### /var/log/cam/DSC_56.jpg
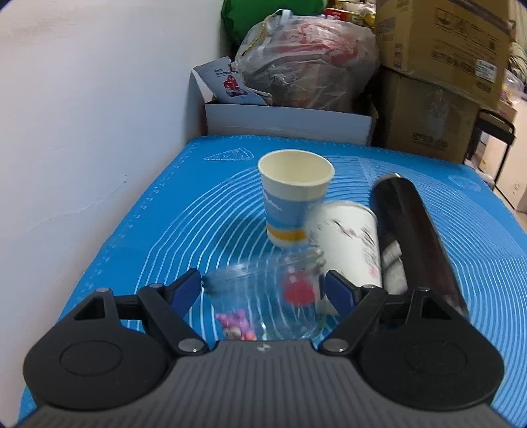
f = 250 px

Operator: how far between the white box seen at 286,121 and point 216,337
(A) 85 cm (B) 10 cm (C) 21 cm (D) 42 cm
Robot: D
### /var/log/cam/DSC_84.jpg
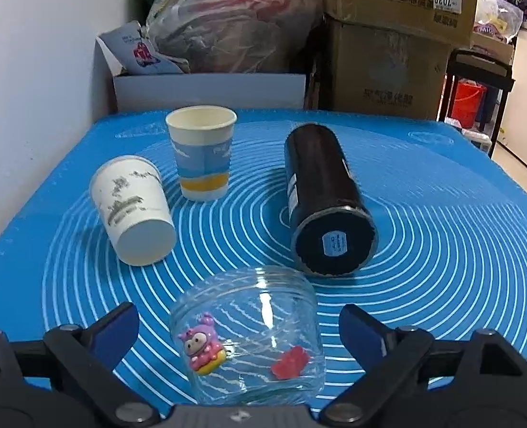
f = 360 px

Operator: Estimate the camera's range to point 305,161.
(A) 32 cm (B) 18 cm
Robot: A
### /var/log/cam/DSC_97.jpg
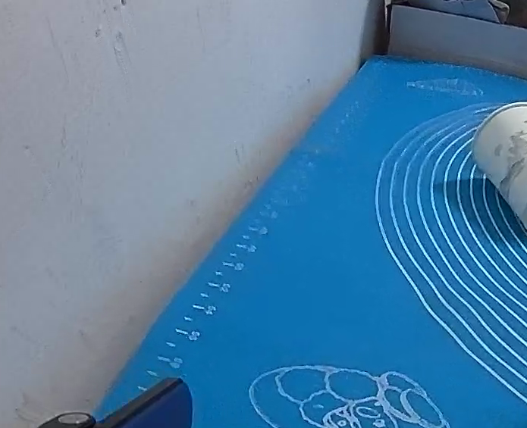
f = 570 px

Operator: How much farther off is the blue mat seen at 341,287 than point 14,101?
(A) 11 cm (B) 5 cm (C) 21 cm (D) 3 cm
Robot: A
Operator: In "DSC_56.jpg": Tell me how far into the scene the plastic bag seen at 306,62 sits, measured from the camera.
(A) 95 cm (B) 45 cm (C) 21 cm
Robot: B
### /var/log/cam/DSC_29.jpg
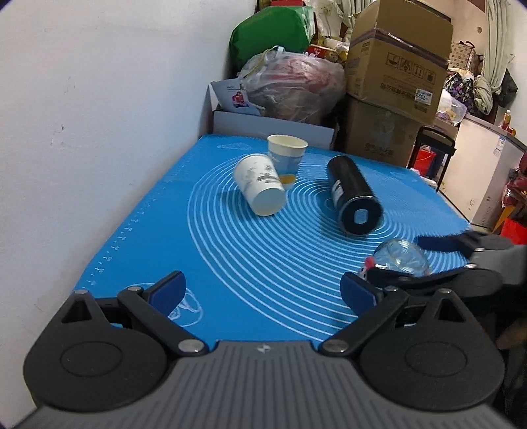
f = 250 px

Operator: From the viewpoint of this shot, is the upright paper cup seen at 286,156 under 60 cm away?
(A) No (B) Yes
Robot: B
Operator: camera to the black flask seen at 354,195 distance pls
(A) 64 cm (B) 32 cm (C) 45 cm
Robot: B
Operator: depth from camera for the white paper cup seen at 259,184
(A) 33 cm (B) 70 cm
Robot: A
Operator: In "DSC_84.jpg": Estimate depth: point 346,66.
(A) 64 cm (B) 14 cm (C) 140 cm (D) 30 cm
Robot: A
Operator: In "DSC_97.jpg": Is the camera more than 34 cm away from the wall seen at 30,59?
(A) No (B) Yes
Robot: A
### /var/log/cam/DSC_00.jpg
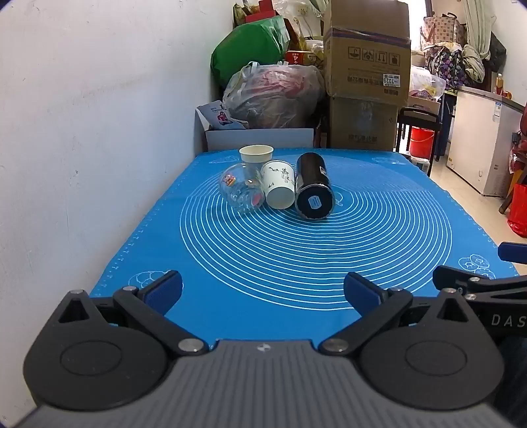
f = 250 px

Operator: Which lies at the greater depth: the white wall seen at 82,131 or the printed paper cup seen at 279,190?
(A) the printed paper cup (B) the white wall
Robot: A
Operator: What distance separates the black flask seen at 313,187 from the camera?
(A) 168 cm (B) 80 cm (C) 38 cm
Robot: C
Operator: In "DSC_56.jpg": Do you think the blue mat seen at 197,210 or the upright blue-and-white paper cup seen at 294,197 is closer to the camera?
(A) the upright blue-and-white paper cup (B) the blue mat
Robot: A
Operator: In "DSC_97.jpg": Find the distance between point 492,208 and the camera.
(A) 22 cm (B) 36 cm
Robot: B
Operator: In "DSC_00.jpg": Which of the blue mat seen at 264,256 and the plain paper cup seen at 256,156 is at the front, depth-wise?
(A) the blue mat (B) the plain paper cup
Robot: A
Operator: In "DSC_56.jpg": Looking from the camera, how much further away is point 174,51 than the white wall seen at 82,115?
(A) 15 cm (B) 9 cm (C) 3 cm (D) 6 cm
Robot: A
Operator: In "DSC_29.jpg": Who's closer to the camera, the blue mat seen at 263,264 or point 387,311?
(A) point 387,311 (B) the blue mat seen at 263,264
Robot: A
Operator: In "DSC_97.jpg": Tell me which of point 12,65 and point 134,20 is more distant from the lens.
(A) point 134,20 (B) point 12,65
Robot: A
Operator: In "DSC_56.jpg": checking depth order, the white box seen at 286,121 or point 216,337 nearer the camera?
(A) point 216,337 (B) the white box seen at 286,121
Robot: A
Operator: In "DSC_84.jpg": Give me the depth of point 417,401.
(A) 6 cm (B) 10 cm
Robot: A
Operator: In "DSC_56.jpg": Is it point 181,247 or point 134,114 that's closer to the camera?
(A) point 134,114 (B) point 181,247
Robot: B
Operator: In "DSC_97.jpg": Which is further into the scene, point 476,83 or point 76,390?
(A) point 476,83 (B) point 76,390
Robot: A
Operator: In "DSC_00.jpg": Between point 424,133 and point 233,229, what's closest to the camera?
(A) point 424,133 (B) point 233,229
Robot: B
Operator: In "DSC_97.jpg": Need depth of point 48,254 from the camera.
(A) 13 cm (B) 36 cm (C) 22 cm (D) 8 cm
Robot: C
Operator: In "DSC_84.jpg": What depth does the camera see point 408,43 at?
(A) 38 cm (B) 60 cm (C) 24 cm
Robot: B
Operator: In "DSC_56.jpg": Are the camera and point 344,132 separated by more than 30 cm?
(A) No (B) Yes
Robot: B
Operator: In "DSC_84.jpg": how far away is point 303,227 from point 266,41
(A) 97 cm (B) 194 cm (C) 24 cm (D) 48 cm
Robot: D
